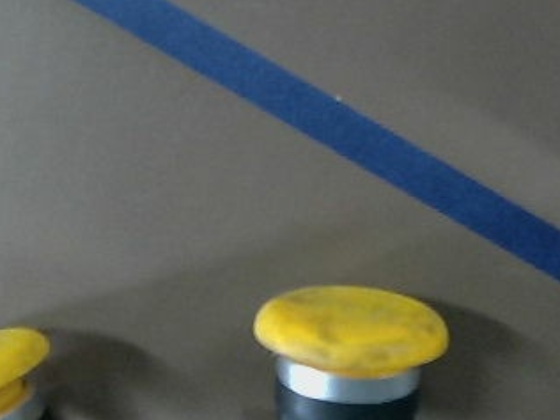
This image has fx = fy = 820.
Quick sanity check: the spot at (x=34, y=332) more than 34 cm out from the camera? No
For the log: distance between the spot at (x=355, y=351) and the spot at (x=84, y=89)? 8.3 cm
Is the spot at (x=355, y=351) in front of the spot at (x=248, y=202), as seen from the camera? Yes
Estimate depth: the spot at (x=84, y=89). 18.2 cm
